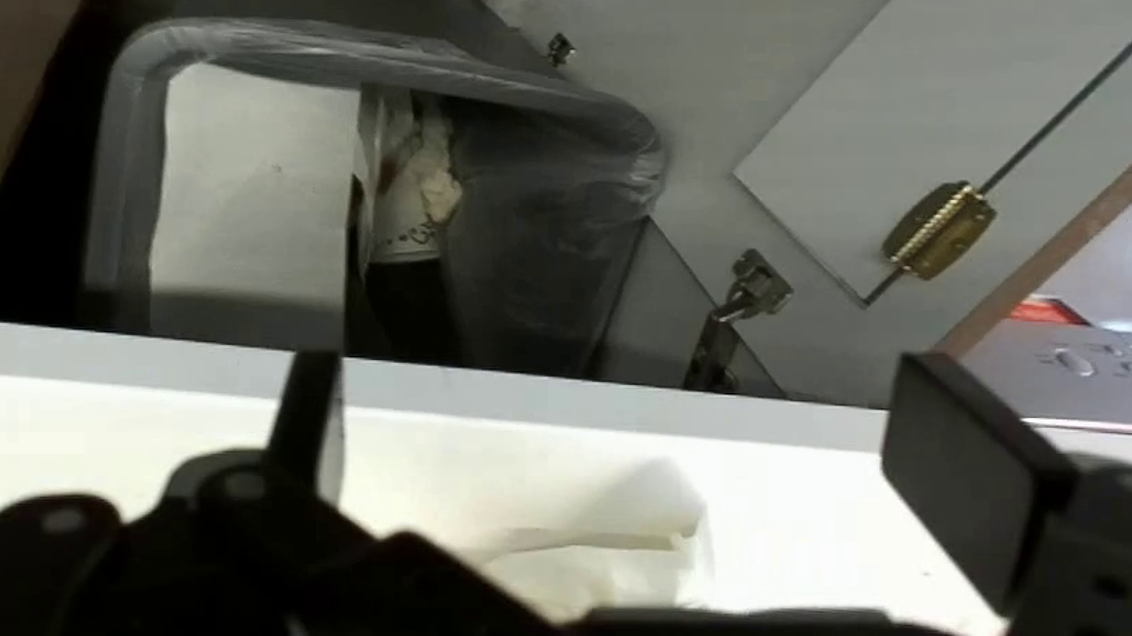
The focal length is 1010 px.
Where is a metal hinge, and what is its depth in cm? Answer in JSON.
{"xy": [951, 214], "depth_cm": 53.4}
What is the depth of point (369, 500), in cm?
44.7
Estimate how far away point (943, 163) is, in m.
0.555
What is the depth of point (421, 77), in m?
0.669
